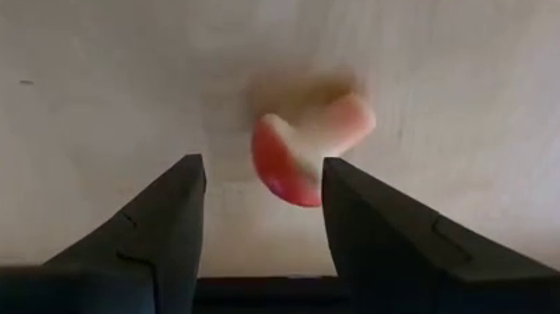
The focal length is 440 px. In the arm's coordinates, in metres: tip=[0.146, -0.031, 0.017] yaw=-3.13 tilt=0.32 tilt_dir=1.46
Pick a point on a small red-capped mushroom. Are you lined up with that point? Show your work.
Small red-capped mushroom: pixel (291, 149)
Going straight down, the gripper lands at: (264, 123)
Offset right in the picture ≈ 0.007 m
Offset up in the picture ≈ -0.005 m
Picture right, in the arm's axes = (cos(yaw), sin(yaw)) = (cos(-3.13), sin(-3.13)) = (-1.000, -0.012)
Picture up, in the arm's axes = (-sin(yaw), cos(yaw)) = (0.012, -1.000)
Move = offset right · picture right + offset up · picture up = 0.007 · (-1.000, -0.012) + (-0.005) · (0.012, -1.000) = (-0.007, 0.005) m
Goal = tip + move = (0.146, -0.031) + (-0.007, 0.005) = (0.139, -0.026) m
Distance to move = √((-0.007)² + 0.005²) = 0.009 m
Lined up (within 0.02 m)? 0.009 < 0.02, so yes
